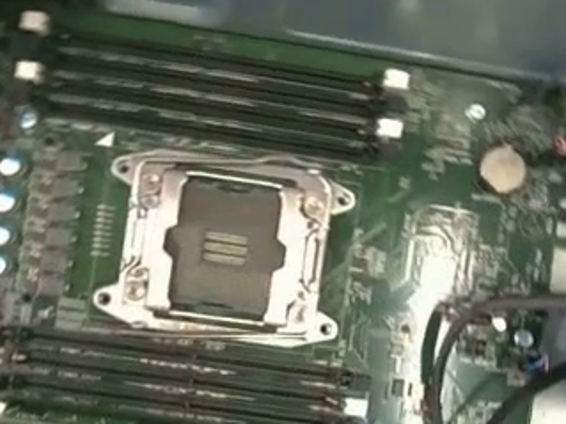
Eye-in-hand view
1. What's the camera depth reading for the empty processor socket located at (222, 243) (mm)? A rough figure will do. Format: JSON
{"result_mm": 298}
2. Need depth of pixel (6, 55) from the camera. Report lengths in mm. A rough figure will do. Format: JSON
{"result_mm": 302}
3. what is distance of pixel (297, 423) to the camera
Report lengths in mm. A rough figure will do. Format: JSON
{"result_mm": 291}
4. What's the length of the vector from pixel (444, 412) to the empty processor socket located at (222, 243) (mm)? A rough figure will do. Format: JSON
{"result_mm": 121}
